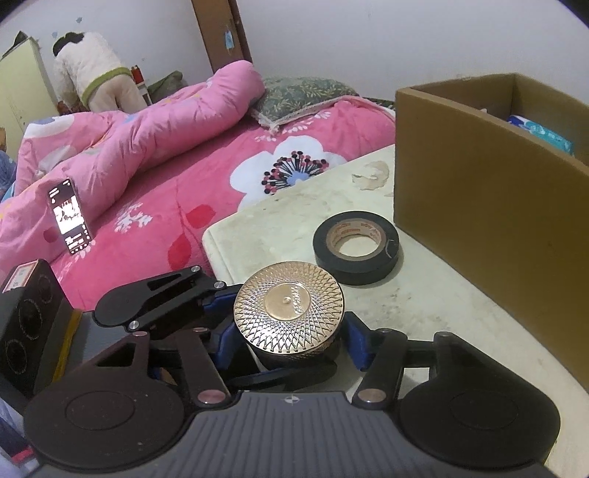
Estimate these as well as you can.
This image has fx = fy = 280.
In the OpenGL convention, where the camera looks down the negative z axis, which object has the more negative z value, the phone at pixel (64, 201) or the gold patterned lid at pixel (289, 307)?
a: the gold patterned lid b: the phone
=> b
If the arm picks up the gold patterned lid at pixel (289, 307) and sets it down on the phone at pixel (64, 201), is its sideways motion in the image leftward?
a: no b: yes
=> b
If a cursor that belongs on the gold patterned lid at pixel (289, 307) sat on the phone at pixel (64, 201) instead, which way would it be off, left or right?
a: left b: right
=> a
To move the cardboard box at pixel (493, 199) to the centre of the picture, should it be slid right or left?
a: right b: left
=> b
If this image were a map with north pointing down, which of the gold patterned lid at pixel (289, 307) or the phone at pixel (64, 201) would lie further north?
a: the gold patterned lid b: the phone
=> a
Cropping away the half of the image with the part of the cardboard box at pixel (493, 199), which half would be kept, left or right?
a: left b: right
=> a
